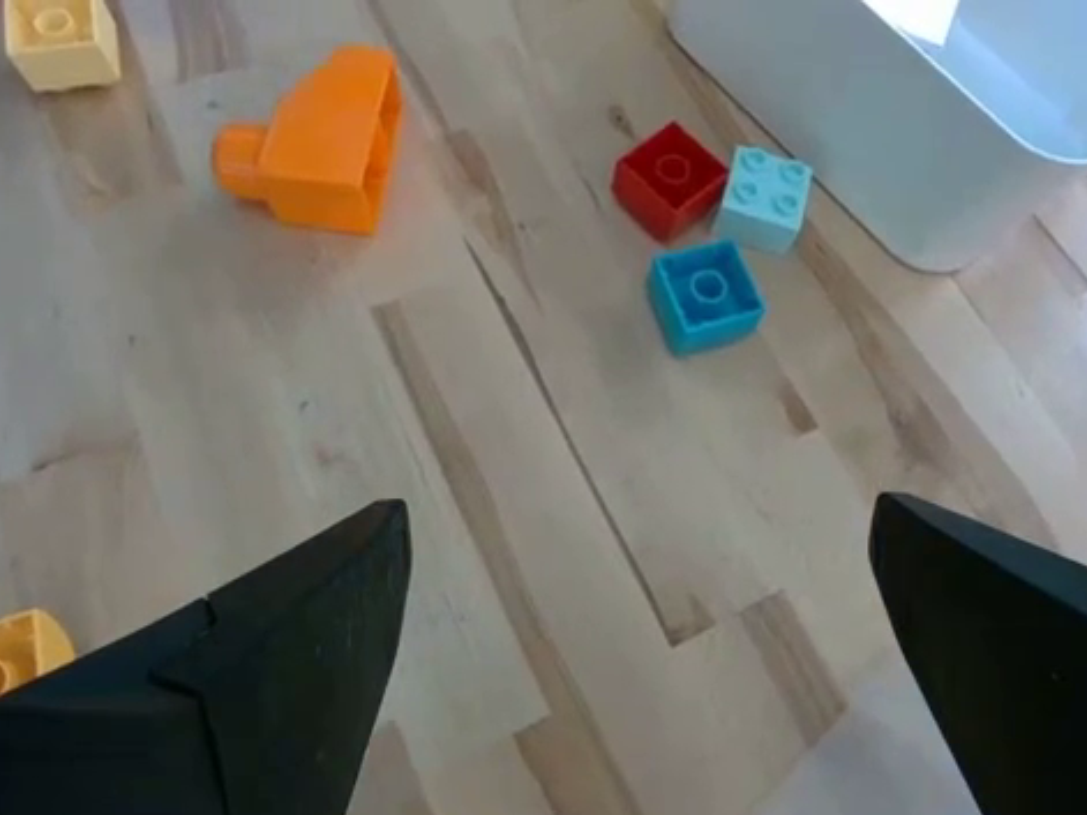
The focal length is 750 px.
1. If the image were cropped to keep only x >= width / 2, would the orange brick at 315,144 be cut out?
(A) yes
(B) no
(A)
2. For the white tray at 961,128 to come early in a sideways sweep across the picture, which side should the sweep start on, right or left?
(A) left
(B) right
(B)
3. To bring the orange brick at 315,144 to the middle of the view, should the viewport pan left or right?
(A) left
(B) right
(A)
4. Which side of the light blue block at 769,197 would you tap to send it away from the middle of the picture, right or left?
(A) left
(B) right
(A)
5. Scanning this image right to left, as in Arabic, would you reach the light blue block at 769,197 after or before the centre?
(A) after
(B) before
(B)
